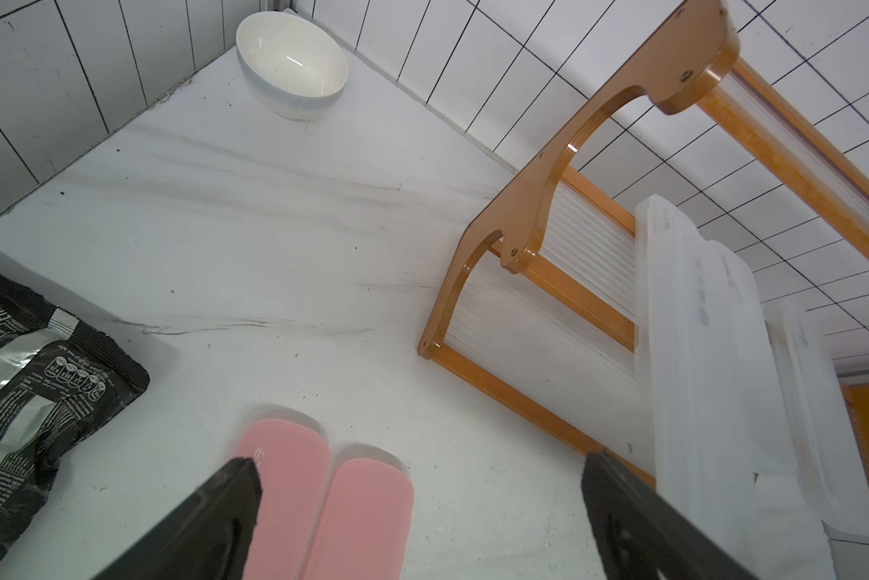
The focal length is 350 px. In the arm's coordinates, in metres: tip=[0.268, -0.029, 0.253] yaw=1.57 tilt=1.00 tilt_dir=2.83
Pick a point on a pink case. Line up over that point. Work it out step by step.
Pink case: at (364, 523)
Going straight down, the gripper lands at: (286, 460)
Gap right in the image ≈ 0.072 m
Gap up in the image ≈ -0.046 m
Image right, in the arm's axes = (cos(yaw), sin(yaw)) = (cos(1.57), sin(1.57)) = (0.001, 1.000)
Image up, in the arm's axes = (-sin(yaw), cos(yaw)) = (-1.000, 0.001)
Move = gap right * image right + gap up * image up = 0.072 * (0.001, 1.000) + (-0.046) * (-1.000, 0.001) = (0.046, 0.072) m
New position = tip + move = (0.268, -0.029) + (0.046, 0.072) = (0.314, 0.043) m
Distance to move = sqrt(0.046^2 + 0.072^2) = 0.085 m
Lined up before the move (within 0.02 m)? 0.085 >= 0.02, so no
